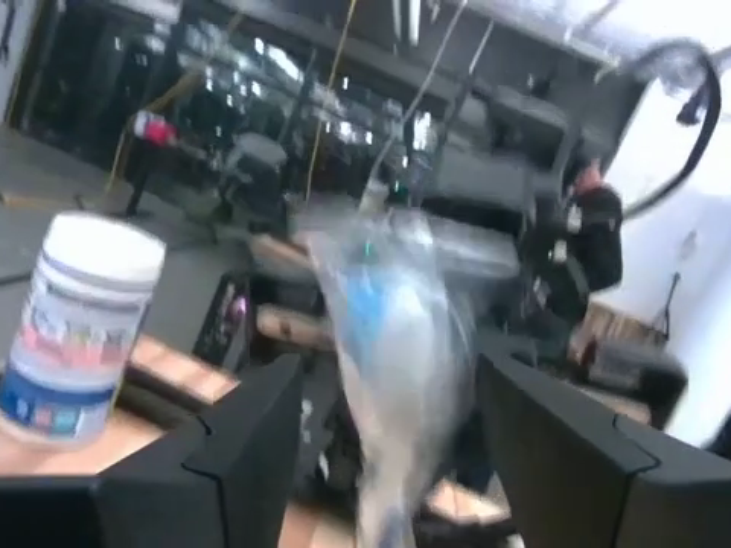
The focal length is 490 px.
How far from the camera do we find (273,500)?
79mm

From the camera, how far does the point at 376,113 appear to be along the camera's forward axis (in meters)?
4.610

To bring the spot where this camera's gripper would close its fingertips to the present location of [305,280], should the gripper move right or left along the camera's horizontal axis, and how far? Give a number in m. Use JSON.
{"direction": "left", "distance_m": 0.034}

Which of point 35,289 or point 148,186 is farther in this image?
point 148,186

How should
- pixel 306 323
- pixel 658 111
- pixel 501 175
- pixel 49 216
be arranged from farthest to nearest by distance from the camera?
pixel 658 111 > pixel 49 216 > pixel 306 323 > pixel 501 175

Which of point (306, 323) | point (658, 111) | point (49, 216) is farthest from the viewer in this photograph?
point (658, 111)

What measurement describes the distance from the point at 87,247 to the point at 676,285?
506.7 cm

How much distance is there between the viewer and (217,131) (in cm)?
460.4

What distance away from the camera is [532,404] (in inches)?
3.17

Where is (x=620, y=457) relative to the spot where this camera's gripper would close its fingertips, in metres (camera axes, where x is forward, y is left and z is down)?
(-0.047, -0.025, 0.003)

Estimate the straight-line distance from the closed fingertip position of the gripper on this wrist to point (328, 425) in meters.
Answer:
0.482

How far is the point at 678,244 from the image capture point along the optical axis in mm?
4451

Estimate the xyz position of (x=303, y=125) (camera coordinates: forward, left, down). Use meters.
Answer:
(4.616, 0.581, -1.390)

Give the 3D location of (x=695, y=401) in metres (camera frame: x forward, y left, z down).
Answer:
(3.979, -2.633, 1.017)

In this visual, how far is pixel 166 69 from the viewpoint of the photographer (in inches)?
178.06

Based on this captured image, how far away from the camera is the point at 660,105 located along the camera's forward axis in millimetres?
4368

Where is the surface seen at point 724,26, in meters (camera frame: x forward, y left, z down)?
(3.585, -2.559, -1.767)

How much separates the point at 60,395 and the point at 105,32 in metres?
5.105

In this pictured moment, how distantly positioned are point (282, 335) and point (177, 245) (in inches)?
176.44

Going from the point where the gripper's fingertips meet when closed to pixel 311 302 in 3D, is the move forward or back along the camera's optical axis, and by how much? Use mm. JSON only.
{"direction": "forward", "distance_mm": 122}

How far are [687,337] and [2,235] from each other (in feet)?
17.205

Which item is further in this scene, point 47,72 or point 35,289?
point 47,72

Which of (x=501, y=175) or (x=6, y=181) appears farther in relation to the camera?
(x=6, y=181)

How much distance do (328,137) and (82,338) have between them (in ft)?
14.420

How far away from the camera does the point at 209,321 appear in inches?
101.65

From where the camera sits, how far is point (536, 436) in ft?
0.263

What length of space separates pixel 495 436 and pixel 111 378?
19.01 inches
